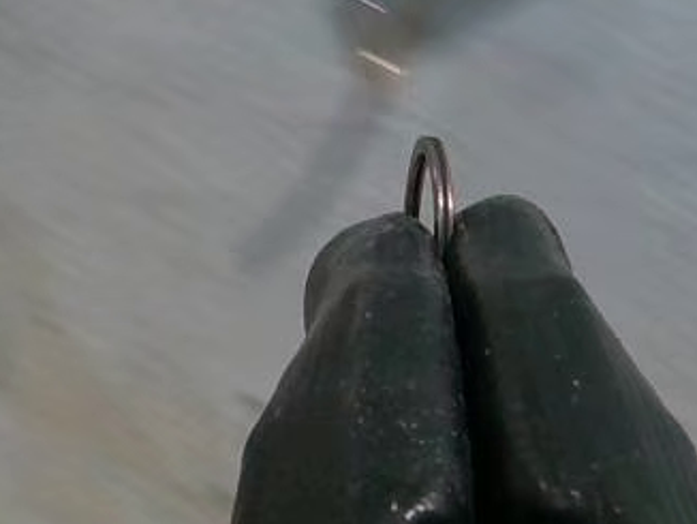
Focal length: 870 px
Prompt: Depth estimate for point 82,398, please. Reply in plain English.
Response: It's about 22.9 centimeters away.

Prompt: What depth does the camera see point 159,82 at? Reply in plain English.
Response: 19.8 centimeters.

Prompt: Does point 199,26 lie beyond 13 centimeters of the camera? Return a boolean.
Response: True

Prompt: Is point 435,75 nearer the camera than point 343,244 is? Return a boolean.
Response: False

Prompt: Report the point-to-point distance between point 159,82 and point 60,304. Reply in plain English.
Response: Somewhere around 6.7 centimeters.

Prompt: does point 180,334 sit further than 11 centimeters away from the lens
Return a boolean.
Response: True

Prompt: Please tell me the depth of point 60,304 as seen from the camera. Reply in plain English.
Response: About 22.7 centimeters from the camera.

